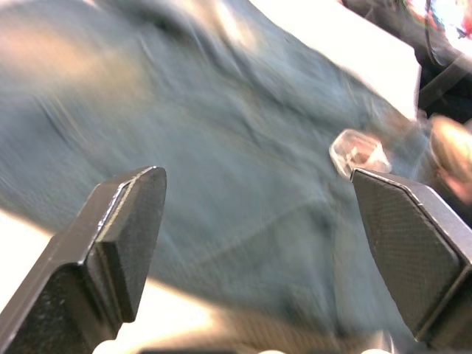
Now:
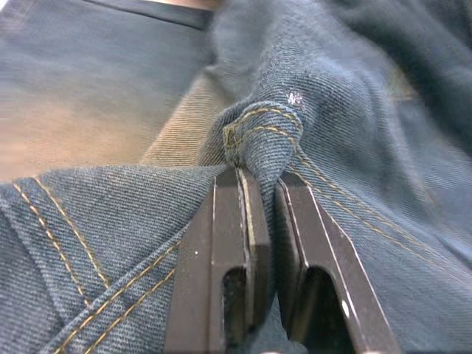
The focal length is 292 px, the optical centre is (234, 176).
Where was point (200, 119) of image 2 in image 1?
[144, 90]
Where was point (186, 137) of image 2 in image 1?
[136, 96]
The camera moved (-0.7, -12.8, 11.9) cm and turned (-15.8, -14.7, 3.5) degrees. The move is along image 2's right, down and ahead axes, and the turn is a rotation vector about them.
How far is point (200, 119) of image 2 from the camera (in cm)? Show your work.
Match in image 1: (144, 90)
Lens distortion: small
Corrected for the turn = (144, 90) rotated by (15.8, 14.7, -3.5) degrees = (208, 3)
Parallax in y = 3 - 119 = -116 px
Pixels from centre = 3 - 176 = -173 px
Depth = (focal length * move down - pixels from centre * move ahead) / parallax = (292 * (-12.8) - (-173) * 11.9) / (-116) = (-3737.6 - (-2058.7)) / (-116) = -1678.9 / (-116) = 14.5 cm
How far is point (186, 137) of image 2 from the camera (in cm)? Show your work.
Match in image 1: (136, 96)
Lens distortion: small
Corrected for the turn = (136, 96) rotated by (15.8, 14.7, -3.5) degrees = (201, 12)
Parallax in y = 12 - 137 = -125 px
Pixels from centre = 12 - 176 = -164 px
Depth = (focal length * move down - pixels from centre * move ahead) / parallax = (292 * (-12.8) - (-164) * 11.9) / (-125) = (-3737.6 - (-1951.6)) / (-125) = -1786 / (-125) = 14.3 cm
